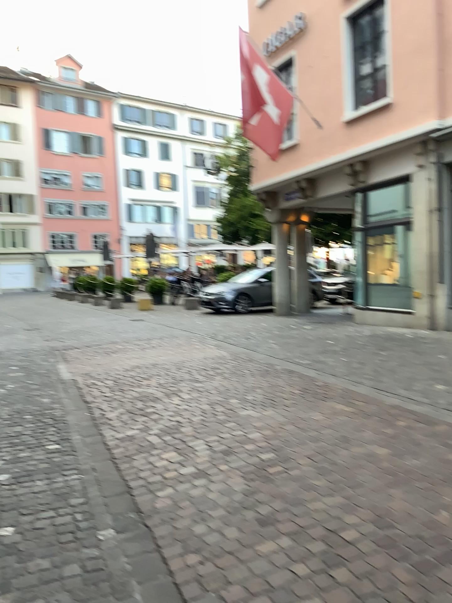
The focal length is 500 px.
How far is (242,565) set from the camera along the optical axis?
7.29 feet

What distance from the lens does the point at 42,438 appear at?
4.19 m

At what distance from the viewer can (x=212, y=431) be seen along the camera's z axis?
13.4 ft

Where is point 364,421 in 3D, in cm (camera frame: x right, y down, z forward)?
(115, 104, 411)

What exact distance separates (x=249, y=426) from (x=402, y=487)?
1520 mm

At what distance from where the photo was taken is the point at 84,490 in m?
3.15

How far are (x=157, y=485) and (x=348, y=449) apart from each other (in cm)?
133

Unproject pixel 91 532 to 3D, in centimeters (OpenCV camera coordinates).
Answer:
(-69, 124, 261)

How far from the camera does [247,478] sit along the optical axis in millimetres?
3129

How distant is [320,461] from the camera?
10.8 feet

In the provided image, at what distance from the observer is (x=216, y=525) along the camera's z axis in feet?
8.48

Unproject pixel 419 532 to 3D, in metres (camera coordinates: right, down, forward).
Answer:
(0.92, 1.13, 2.38)

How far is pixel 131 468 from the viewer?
344 centimetres

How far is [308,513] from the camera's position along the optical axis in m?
2.62

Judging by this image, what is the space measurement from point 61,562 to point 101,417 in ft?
8.01
